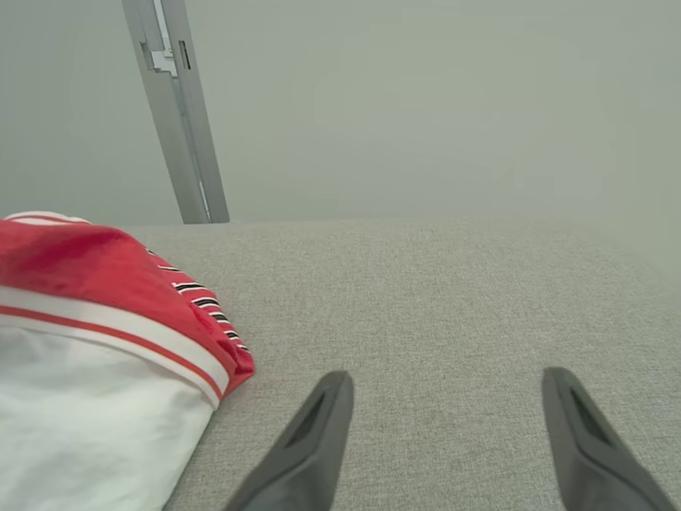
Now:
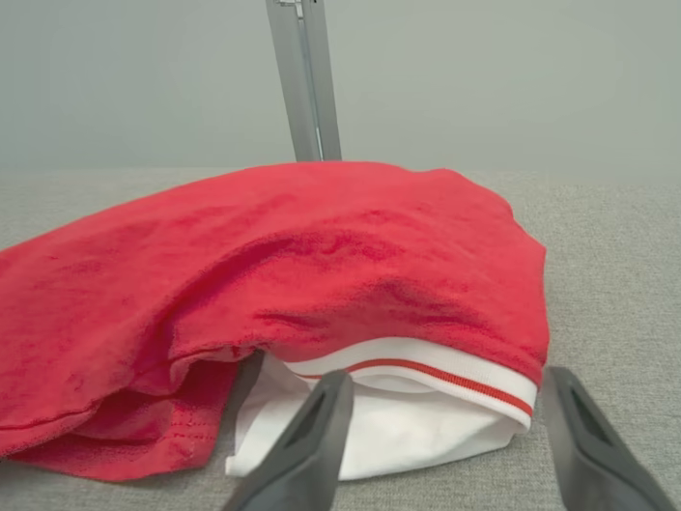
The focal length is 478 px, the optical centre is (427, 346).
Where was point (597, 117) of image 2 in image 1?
[462, 166]
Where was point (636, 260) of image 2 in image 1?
[472, 291]
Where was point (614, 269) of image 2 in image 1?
[453, 300]
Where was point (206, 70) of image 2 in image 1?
[82, 130]
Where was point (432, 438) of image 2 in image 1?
hidden
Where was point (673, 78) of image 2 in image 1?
[523, 131]
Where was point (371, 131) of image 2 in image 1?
[256, 184]
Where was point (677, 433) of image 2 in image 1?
[489, 427]
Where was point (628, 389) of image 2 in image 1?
[453, 397]
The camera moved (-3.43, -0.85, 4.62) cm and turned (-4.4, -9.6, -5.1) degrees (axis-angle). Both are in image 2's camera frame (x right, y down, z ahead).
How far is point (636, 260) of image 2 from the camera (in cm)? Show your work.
Match in image 1: (472, 291)
Lens distortion: small
Without the rotation = (472, 291) rotated by (4.4, 9.6, 5.1) degrees = (563, 259)
Parallax in x = 563 - 636 = -73 px
Pixels from centre = 563 - 427 = 136 px
Depth = (focal length · move right - pixels from centre · move ahead) / parallax = (478 · (-3.43) - 136 · 4.62) / (-73) = (-1639.54 - 628.32) / (-73) = -2267.86 / (-73) = 31.1 cm
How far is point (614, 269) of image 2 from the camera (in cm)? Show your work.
Match in image 1: (453, 300)
Lens distortion: small
Without the rotation = (453, 300) rotated by (4.4, 9.6, 5.1) degrees = (541, 267)
Parallax in x = 541 - 614 = -73 px
Pixels from centre = 541 - 427 = 114 px
Depth = (focal length · move right - pixels from centre · move ahead) / parallax = (478 · (-3.43) - 114 · 4.62) / (-73) = (-1639.54 - 526.68) / (-73) = -2166.22 / (-73) = 29.7 cm
